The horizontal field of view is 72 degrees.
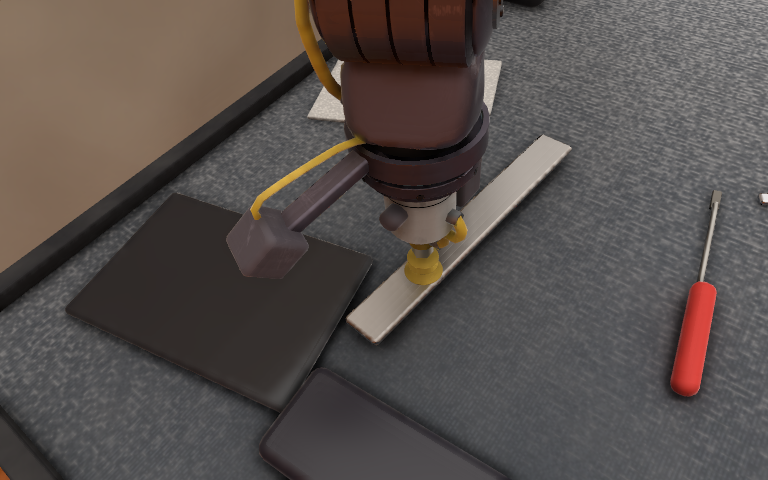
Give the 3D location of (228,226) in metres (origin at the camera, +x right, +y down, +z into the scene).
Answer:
(-0.116, -0.010, 0.392)

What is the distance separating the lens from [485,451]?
0.284 m

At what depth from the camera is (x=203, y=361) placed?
0.323 meters

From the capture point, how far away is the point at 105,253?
0.396 metres

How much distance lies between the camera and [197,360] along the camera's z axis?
324mm

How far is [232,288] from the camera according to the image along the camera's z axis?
35.6 cm

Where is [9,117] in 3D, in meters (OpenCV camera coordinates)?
(-0.560, -0.183, 0.788)

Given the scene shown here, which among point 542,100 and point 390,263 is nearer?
point 390,263

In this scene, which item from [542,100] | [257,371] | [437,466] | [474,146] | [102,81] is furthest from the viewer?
[102,81]

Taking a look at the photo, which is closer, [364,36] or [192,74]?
[364,36]

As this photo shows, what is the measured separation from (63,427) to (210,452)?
3.72 inches

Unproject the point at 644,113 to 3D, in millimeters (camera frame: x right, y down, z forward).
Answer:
(219, -106, 443)

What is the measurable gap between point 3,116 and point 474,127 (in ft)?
2.683

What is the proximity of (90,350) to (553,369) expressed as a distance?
293 millimetres

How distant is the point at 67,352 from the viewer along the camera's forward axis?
0.345m

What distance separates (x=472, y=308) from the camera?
340 mm

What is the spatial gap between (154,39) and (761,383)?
97.3 cm

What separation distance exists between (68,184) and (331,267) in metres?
0.755

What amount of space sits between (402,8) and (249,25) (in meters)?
0.999

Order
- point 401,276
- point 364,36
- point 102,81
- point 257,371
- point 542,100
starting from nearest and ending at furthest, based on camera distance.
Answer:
point 364,36, point 257,371, point 401,276, point 542,100, point 102,81

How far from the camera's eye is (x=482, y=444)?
0.939ft

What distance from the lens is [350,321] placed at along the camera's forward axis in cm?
32.1

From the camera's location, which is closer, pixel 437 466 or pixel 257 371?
pixel 437 466
